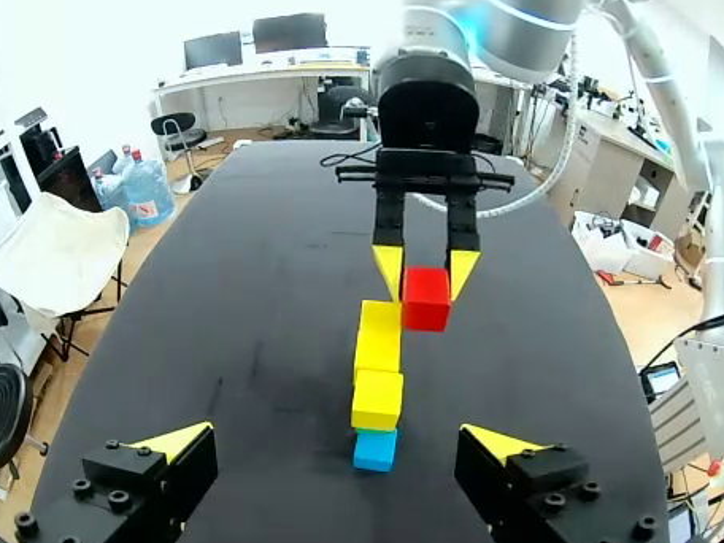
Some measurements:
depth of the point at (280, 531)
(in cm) The point at (280, 531) sits about 19.6 cm away.
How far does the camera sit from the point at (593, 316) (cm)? The point at (593, 316) sits about 37.9 cm away.
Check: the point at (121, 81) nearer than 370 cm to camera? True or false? True.
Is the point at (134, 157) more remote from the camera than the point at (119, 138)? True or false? False.
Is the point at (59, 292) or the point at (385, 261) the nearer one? Going with the point at (385, 261).
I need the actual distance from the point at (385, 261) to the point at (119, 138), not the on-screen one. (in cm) Close to 269.8 cm.
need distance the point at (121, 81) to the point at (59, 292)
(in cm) It's about 201.6 cm.
